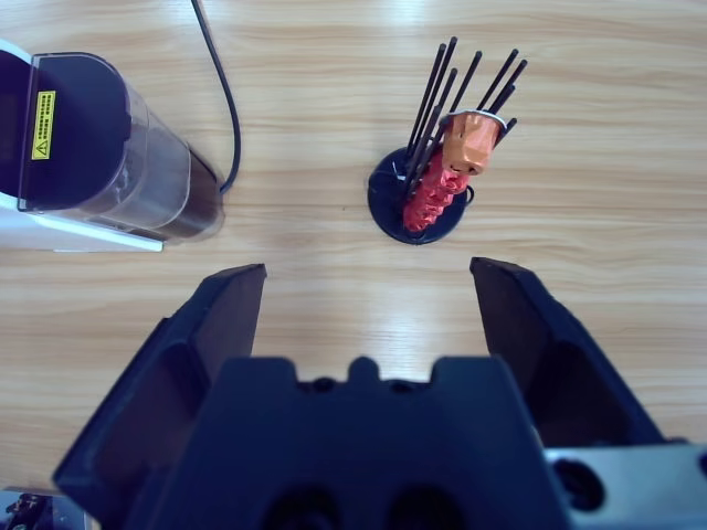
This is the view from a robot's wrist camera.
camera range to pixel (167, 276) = 14.3 inches
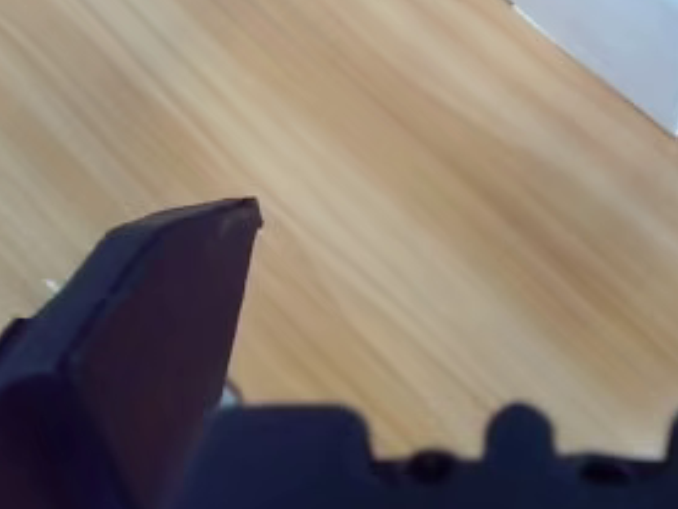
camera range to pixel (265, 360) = 17.0 inches
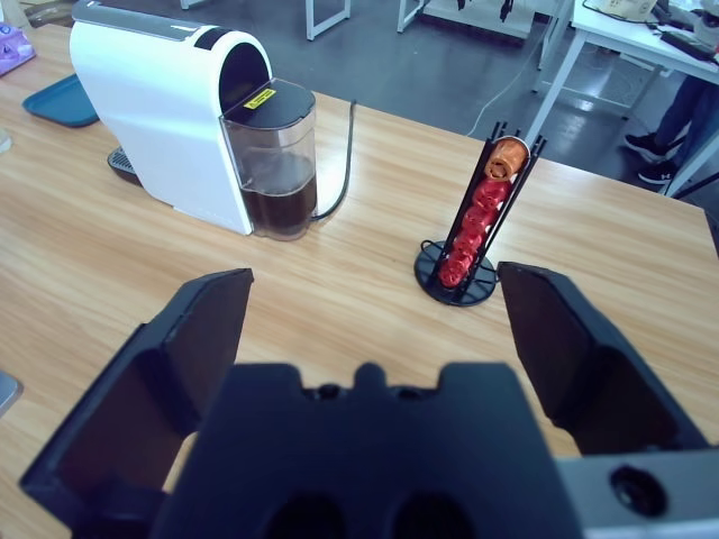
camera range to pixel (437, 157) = 24.1 inches
